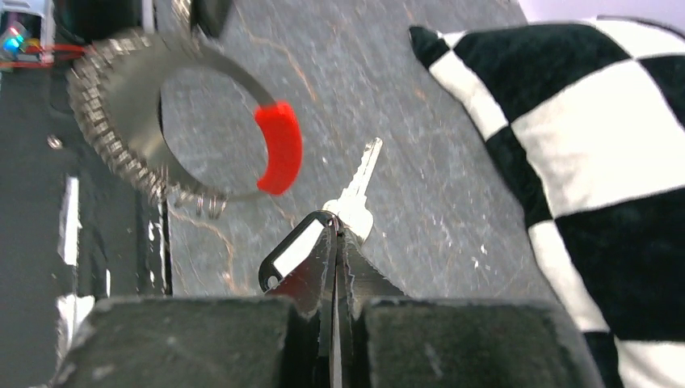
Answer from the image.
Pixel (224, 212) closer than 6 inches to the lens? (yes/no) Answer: No.
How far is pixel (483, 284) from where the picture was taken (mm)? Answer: ~412 millimeters.
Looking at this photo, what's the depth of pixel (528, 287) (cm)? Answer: ~44.0 centimeters.
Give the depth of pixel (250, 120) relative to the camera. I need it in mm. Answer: ~371 millimeters.
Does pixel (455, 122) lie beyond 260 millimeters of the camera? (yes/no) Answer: Yes.
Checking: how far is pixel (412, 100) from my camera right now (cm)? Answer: ~48.6 centimeters.
